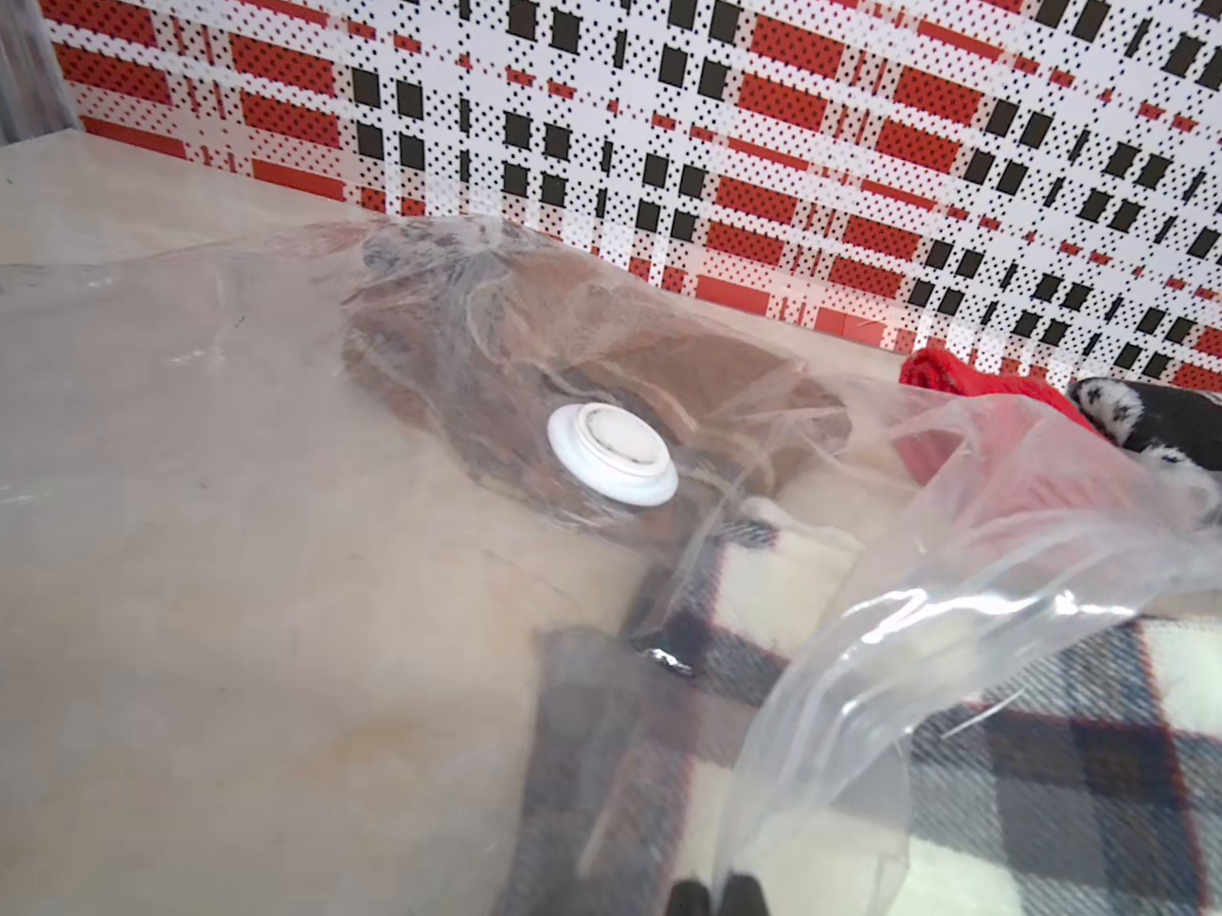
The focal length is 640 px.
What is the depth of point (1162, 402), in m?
0.445
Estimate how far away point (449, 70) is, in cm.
47.0
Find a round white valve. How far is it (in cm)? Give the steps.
Position in the image: (616, 454)
Opposite edges: (550, 417), (677, 485)
Size in the image = sqrt((677 - 550)^2 + (485 - 417)^2) = 144 px
True size: about 6.7 cm
Distance from the camera = focal length * true size / size in the image = 640 * 6.7 / 144 = 29.8 cm
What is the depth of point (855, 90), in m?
0.491
